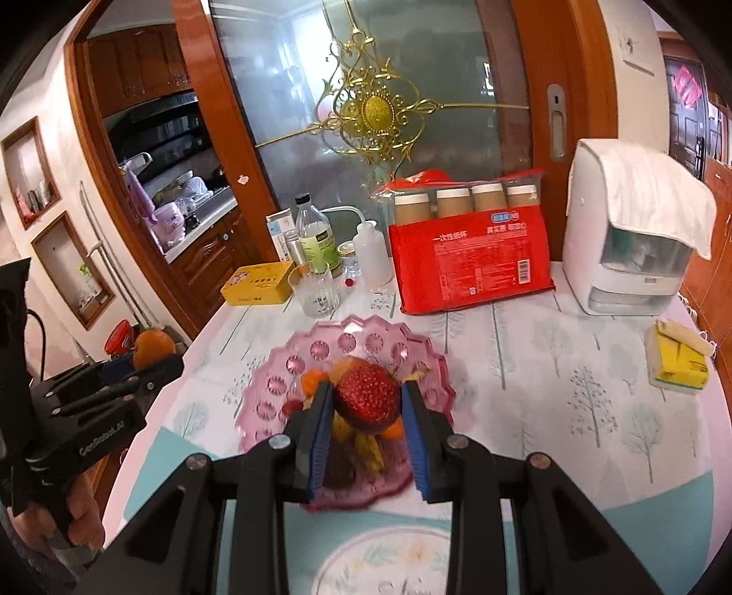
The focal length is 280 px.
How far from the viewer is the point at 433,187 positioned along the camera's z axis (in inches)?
15.83

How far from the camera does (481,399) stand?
348 mm

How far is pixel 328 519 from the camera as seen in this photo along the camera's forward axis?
27.1cm

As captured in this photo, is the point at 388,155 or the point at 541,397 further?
the point at 388,155

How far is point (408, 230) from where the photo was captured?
410mm

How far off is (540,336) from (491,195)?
24.2 centimetres

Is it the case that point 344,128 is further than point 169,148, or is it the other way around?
point 169,148

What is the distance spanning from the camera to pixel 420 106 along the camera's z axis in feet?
1.364

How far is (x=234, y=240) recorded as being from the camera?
1.556 meters

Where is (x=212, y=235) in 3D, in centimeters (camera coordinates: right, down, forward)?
(-88.6, -45.4, 138.6)

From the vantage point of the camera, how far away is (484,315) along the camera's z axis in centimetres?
45.4

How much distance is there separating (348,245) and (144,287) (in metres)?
1.243

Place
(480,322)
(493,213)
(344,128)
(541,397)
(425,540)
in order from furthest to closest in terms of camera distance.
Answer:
1. (344,128)
2. (480,322)
3. (493,213)
4. (541,397)
5. (425,540)

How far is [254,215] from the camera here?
0.671m

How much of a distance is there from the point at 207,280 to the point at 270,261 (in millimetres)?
851

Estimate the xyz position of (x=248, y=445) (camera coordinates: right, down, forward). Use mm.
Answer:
(-147, 161, 296)

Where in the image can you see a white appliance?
[632,229]

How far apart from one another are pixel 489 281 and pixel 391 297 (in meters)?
0.192

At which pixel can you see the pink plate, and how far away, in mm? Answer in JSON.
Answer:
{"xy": [275, 389], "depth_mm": 381}

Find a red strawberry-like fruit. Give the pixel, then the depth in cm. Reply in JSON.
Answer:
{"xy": [367, 397], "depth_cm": 11.0}

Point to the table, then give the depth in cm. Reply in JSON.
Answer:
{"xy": [572, 366], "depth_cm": 33.6}
